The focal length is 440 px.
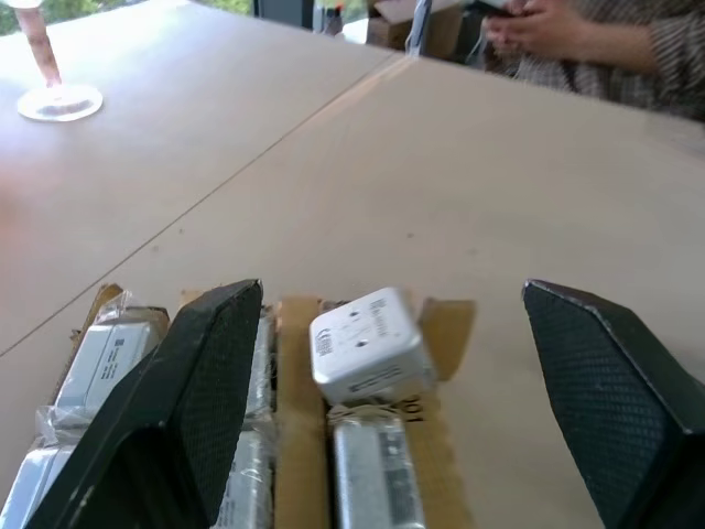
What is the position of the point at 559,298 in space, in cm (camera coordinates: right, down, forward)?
(4.2, 0.6, 8.6)

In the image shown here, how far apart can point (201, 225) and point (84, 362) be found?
14.4 cm

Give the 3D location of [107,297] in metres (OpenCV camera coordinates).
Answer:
(-0.116, 0.015, 0.205)

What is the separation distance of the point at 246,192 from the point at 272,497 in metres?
0.237

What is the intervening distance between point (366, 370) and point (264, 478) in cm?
5.0

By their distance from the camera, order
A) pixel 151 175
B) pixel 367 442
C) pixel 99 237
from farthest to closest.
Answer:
pixel 151 175
pixel 99 237
pixel 367 442

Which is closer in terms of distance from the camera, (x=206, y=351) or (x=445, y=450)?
(x=206, y=351)

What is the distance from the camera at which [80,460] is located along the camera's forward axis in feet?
0.178

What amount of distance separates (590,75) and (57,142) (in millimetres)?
761

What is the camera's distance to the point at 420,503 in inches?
5.51

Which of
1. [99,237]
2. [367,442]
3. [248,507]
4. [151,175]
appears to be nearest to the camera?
[248,507]

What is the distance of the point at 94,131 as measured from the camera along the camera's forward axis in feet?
1.244

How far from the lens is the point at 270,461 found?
148 mm

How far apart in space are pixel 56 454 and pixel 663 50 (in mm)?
838

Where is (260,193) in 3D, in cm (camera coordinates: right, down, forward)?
(-6.9, -5.5, 33.0)

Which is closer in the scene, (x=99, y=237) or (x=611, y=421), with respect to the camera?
(x=611, y=421)

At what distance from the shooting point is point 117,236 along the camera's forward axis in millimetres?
282

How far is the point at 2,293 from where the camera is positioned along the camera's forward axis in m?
0.238

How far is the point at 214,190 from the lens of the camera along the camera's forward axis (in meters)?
0.328

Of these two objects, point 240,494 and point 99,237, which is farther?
point 99,237

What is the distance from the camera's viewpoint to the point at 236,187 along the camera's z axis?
0.333 metres

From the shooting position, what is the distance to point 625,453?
65 millimetres

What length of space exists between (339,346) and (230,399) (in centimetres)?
9.3
